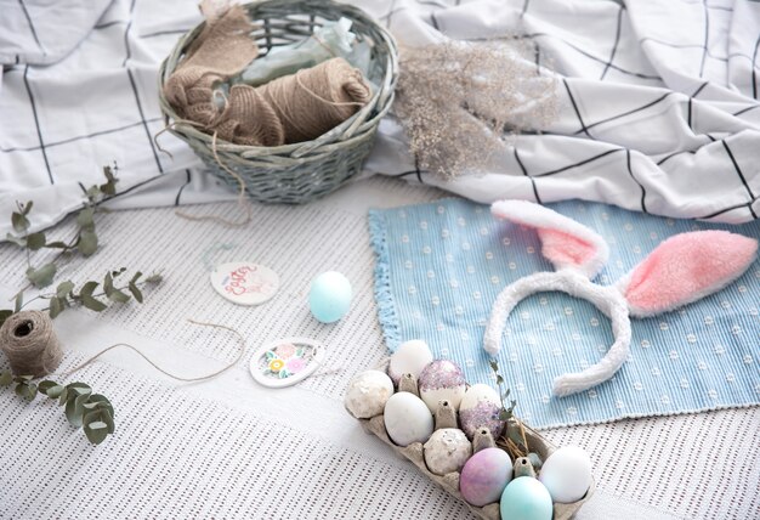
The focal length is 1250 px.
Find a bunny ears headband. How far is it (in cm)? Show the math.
Location: (627, 295)
Edge pixels: (500, 293), (748, 266)
Size in the image = √((748 − 500)² + (293 − 266)²) = 249 px
Real size ≈ 25.5 cm
Depth = focal length × real size ÷ size in the image = 1250 × 25.5 ÷ 249 = 128.0 cm
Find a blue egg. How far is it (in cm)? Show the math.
Location: (329, 297)
Edge pixels: (324, 322), (335, 271)
Size in the image = √((335 − 324)² + (322 − 271)²) = 52 px
Real size ≈ 5.3 cm
Depth = focal length × real size ÷ size in the image = 1250 × 5.3 ÷ 52 = 127.4 cm
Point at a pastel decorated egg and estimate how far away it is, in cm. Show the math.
Location: (486, 476)
Edge pixels: (468, 501), (504, 451)
Size in the image = √((504 − 468)² + (501 − 451)²) = 62 px
Real size ≈ 5.4 cm
Depth = focal length × real size ÷ size in the image = 1250 × 5.4 ÷ 62 = 108.9 cm
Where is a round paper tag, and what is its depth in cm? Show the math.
Location: (244, 282)
Edge pixels: (211, 278), (278, 287)
Size in the image = √((278 − 211)² + (287 − 278)²) = 68 px
Real size ≈ 7.2 cm
Depth = focal length × real size ÷ size in the image = 1250 × 7.2 ÷ 68 = 132.4 cm
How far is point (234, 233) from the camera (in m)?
1.394
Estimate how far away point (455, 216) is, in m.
1.397
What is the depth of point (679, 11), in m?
1.499
